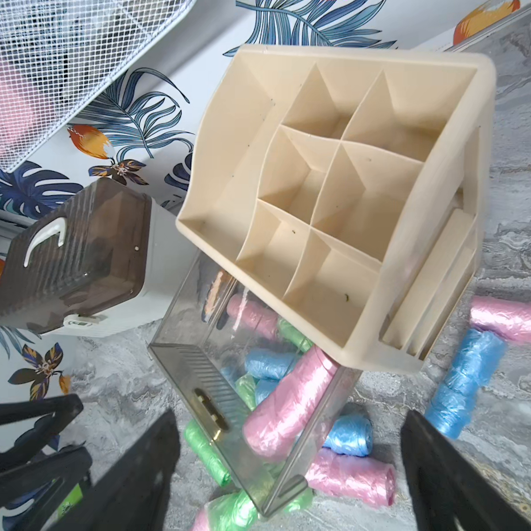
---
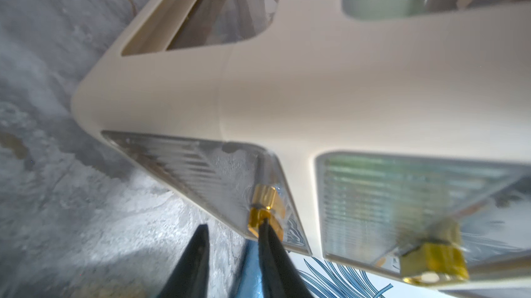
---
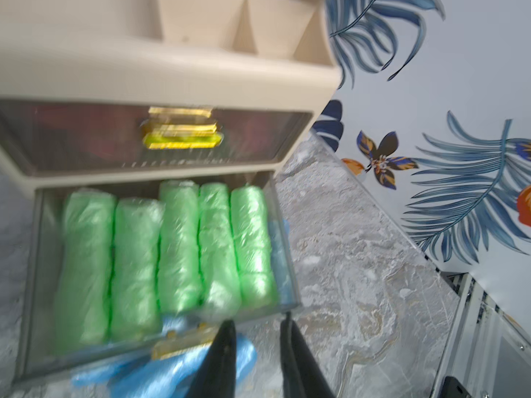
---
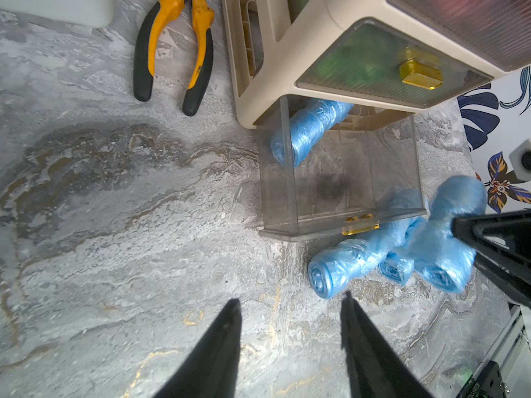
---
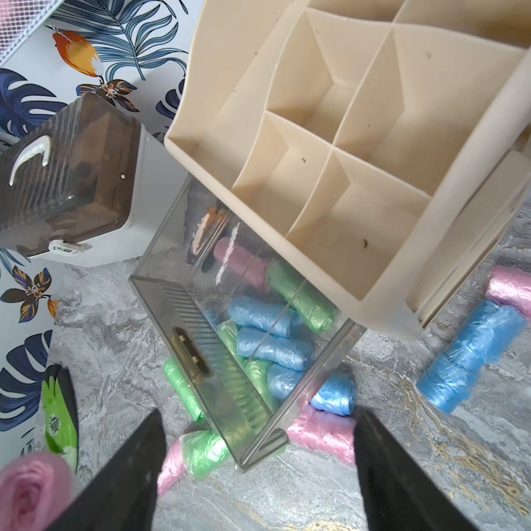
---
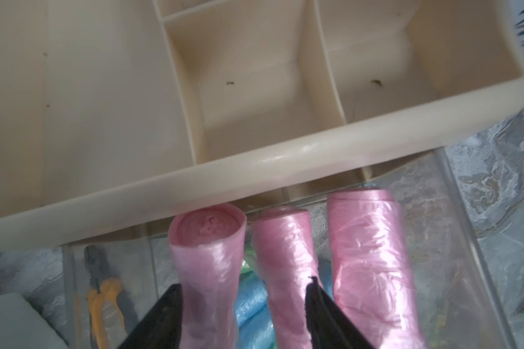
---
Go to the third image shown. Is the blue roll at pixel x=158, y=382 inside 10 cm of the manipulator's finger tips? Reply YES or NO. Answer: NO.
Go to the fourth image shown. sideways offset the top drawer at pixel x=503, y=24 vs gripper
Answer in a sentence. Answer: To be in line with the top drawer at pixel x=503, y=24, the fingertips should slide 11.7 cm to the right.
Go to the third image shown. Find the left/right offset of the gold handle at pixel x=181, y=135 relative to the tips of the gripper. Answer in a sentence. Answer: I need to move sideways to line up with the gold handle at pixel x=181, y=135, and the move is 5.1 cm to the left.
